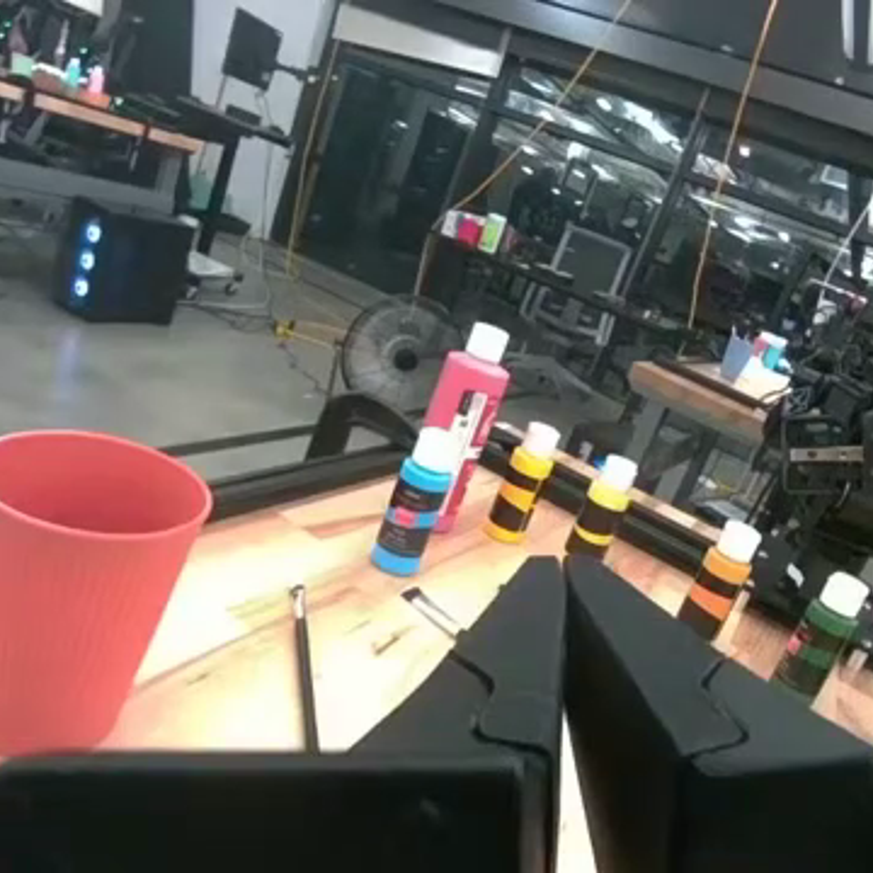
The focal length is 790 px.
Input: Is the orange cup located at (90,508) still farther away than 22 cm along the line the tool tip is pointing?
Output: No
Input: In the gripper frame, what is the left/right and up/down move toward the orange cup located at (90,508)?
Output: 16.8 cm left and 7.0 cm down
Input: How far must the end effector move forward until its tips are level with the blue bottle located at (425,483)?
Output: 37.8 cm
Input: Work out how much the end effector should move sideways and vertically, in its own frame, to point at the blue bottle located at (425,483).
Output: 6.2 cm left and 14.5 cm down
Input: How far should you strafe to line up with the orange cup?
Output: 16.8 cm left
